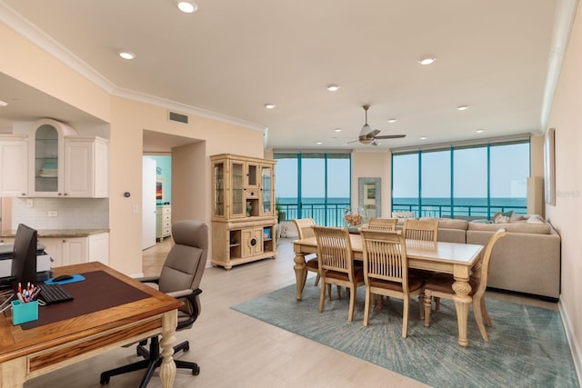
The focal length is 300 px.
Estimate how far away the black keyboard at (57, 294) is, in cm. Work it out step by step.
Edges: (37, 297), (73, 297)
Physical span ≈ 19.4 cm
Span in pixels = 73 - 37 = 36 px
Distance from the camera = focal length * physical span / span in pixels = 300 * 19.4 / 36 = 161.7 cm
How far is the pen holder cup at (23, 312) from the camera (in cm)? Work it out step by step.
Edges: (11, 312), (38, 312)
Physical span ≈ 11.8 cm
Span in pixels = 38 - 11 = 27 px
Distance from the camera = focal length * physical span / span in pixels = 300 * 11.8 / 27 = 131.1 cm
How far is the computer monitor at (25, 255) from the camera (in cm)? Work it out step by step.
Edges: (25, 225), (23, 287)
Physical span ≈ 30.2 cm
Span in pixels = sqrt((25 - 23)^2 + (287 - 225)^2) = 62 px
Distance from the camera = focal length * physical span / span in pixels = 300 * 30.2 / 62 = 146.1 cm
